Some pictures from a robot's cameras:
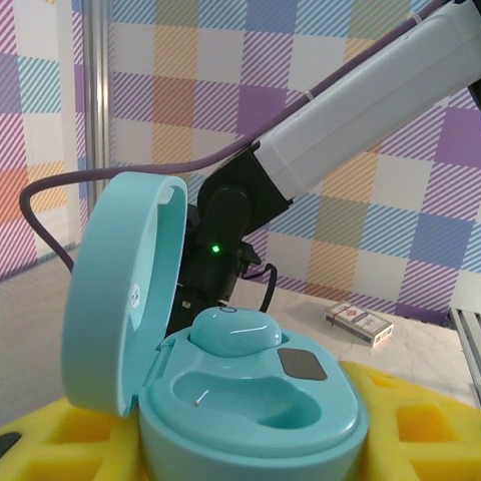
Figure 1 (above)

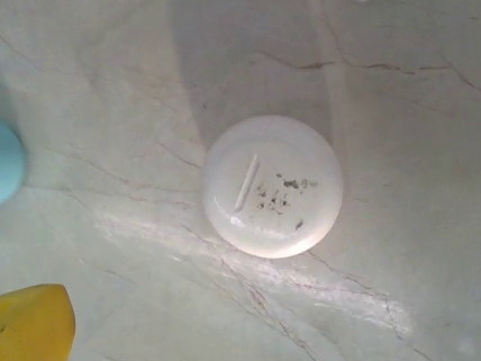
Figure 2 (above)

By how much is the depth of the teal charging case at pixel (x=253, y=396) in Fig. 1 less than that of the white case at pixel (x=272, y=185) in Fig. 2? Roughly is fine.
3 in
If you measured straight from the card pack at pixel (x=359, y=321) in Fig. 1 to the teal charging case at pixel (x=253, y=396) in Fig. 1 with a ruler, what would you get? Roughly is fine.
roughly 22 in
